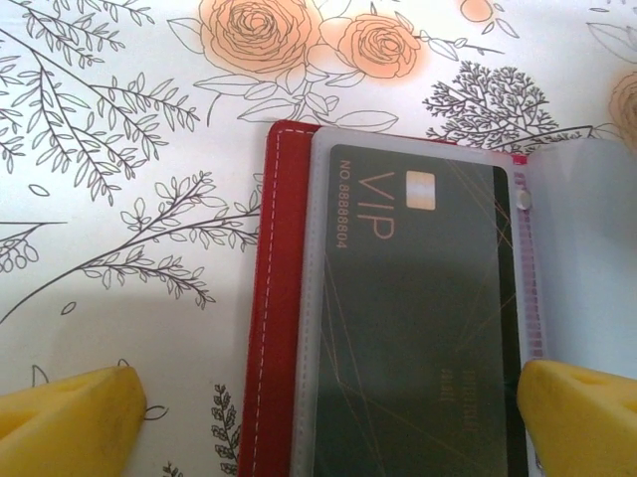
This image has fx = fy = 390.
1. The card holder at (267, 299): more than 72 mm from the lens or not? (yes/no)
Yes
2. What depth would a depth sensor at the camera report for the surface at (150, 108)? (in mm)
115
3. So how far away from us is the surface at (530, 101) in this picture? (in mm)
135
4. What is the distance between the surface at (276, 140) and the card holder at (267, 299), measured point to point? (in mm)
45
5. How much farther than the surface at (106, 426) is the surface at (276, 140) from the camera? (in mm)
29
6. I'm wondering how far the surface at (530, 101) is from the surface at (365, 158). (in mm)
71
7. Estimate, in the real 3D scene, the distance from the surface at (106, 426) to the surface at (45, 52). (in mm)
108
